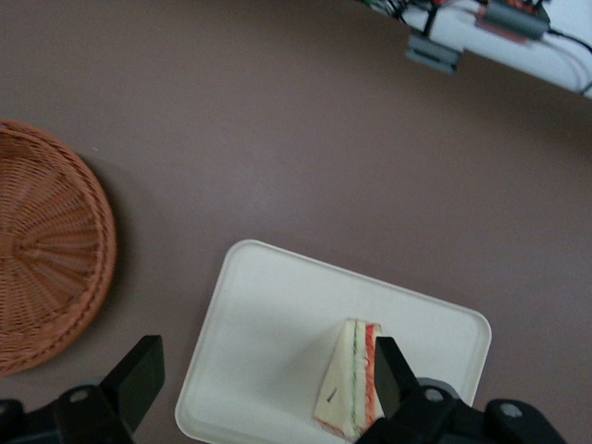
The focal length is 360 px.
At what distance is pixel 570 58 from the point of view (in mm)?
438

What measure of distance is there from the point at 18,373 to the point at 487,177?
0.67 meters

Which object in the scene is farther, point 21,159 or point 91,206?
point 21,159

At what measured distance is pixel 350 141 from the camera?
1.622ft

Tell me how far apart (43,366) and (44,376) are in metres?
0.01

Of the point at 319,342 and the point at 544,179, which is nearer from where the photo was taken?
the point at 319,342

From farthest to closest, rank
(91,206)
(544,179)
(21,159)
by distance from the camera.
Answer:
(544,179) > (21,159) > (91,206)

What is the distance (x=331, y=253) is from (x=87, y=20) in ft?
1.47

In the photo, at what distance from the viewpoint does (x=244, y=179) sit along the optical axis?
1.578 feet

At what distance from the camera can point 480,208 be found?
0.50 metres

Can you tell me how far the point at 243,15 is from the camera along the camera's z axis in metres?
0.49

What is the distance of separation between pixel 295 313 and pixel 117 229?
256 millimetres

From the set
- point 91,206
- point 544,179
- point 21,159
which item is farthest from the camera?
point 544,179

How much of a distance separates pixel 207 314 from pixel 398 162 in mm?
329

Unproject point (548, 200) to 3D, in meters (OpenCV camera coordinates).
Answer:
(0.358, -0.038, 0.509)

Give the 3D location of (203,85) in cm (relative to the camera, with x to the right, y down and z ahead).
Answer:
(-12.9, -19.1, 48.2)

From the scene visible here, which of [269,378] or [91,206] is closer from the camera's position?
[91,206]

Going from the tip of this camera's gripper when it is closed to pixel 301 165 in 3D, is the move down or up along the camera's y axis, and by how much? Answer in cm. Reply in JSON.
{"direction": "up", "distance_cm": 13.6}

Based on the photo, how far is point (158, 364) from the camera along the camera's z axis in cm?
14.5

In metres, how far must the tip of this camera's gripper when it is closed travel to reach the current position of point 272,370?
0.34

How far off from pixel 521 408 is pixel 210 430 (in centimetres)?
45.7

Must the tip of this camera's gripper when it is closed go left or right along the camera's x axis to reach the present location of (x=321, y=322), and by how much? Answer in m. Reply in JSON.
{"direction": "right", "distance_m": 0.043}

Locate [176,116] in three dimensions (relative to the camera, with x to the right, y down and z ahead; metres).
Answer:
(-0.163, -0.148, 0.477)

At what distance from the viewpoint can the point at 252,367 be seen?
1.534 ft

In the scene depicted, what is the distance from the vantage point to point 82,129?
46.7cm

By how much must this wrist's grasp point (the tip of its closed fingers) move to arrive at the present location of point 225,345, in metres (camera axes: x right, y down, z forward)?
(-0.083, 0.102, 0.302)

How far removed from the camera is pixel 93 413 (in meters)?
0.10
